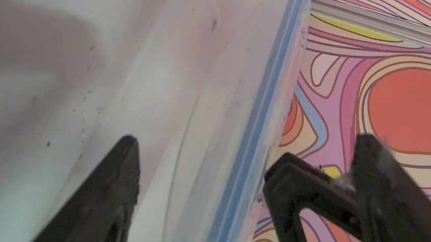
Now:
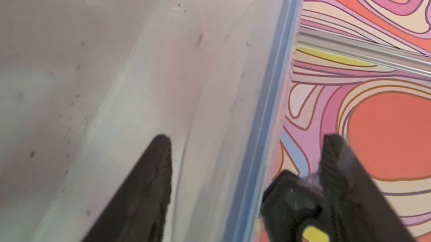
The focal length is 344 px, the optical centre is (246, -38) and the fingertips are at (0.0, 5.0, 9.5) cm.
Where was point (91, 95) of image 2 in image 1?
[103, 89]
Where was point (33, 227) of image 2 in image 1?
[53, 201]
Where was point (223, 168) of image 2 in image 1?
[216, 164]
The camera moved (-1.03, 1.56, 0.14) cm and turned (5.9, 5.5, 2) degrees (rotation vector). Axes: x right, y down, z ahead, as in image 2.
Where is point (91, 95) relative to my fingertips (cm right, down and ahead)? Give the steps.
Match in image 1: (103, 89)
Lens distortion: small
With the camera's turn undone = (103, 89) rotated by (-5.9, -5.5, -2) degrees = (60, 144)
Shift in y = 144 - 95 = 49 px
Pixels from centre = 144 - (-38) = 182 px
Depth = (focal length * move down - pixels from centre * move ahead) / shift = (344 * 1.56 - 182 * 0.14) / 49 = (536.64 - 25.48) / 49 = 511.16 / 49 = 10.4 cm
Right of the camera ~ -4.7 cm
Down from the camera ~ 3.8 cm
From the fingertips = (right, down, depth) - fingertips = (-4.7, 3.8, 10.4) - (0.0, 5.0, 9.5) = (-4.7, -1.2, 0.9) cm
Between the fingers? maybe
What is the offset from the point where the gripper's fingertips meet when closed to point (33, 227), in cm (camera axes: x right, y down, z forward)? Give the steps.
Match in image 1: (53, 201)
Lens distortion: small
With the camera's turn undone = (53, 201) rotated by (-5.9, -5.5, -2) degrees = (-2, 285)
Shift in y = 285 - 227 = 58 px
Pixels from centre = 285 - (-38) = 323 px
Depth = (focal length * move down - pixels from centre * move ahead) / shift = (344 * 1.56 - 323 * 0.14) / 58 = (536.64 - 45.22) / 58 = 491.42 / 58 = 8.5 cm
Right of the camera ~ -5.3 cm
Down from the camera ~ 6.1 cm
From the fingertips = (right, down, depth) - fingertips = (-5.3, 6.1, 8.5) - (0.0, 5.0, 9.5) = (-5.3, 1.1, -1.0) cm
Between the fingers? no
